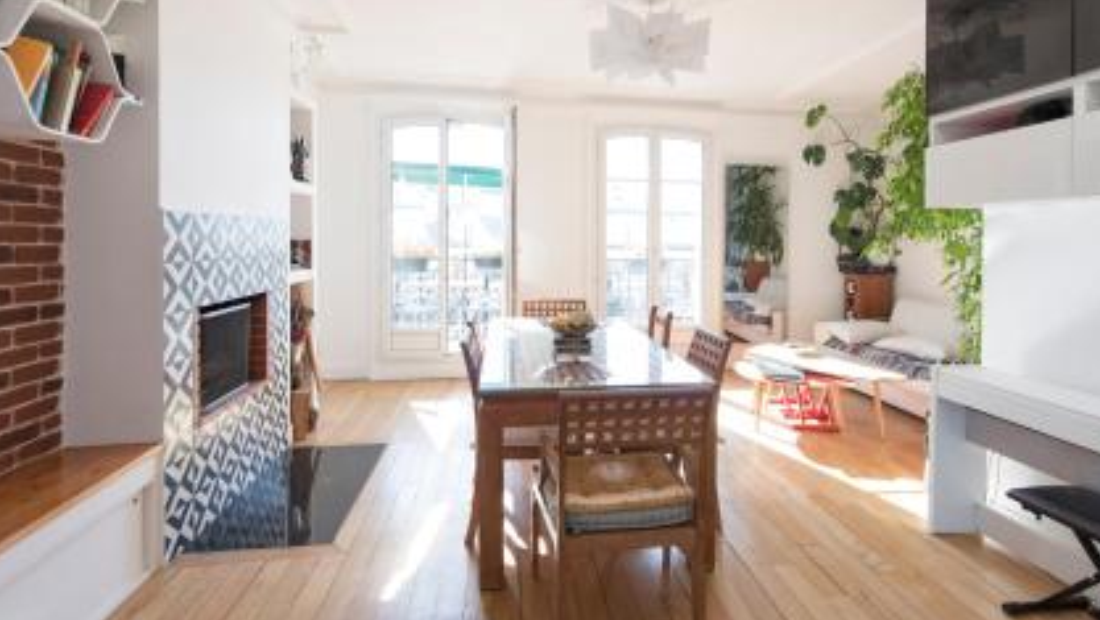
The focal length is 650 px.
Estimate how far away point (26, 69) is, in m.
1.828
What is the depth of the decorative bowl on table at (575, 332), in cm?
318.4
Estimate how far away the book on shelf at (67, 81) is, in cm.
198.9
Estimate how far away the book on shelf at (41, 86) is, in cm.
191.3
